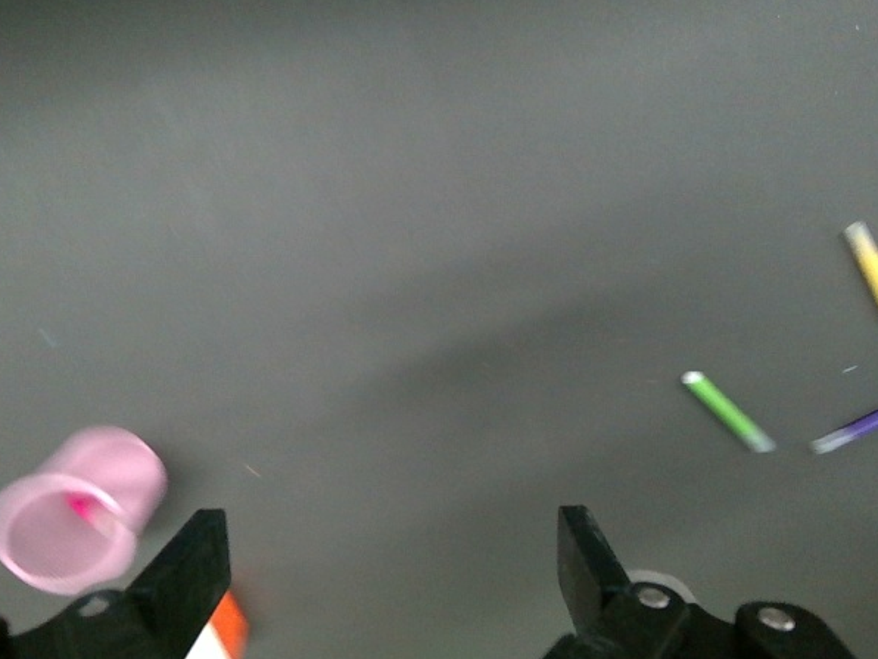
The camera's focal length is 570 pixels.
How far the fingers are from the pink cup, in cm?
about 44.1 cm
